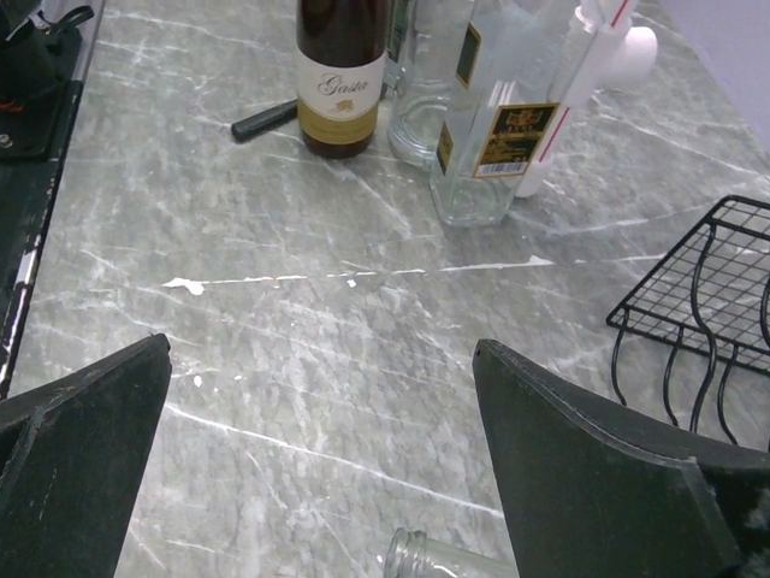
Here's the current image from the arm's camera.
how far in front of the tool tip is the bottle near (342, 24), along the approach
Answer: The gripper's remaining advance to be level with the bottle near (342, 24) is 0.319 metres.
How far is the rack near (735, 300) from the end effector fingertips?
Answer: The rack is located 0.449 metres from the end effector's fingertips.
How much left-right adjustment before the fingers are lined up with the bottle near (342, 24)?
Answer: Lining my fingers up with the bottle near (342, 24) takes a sideways move of 0.007 metres right.
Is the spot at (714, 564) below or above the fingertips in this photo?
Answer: In the photo, the spot at (714, 564) is below the fingertips.
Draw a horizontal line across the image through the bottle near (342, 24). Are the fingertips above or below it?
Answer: In the image, the fingertips are below the bottle near (342, 24).
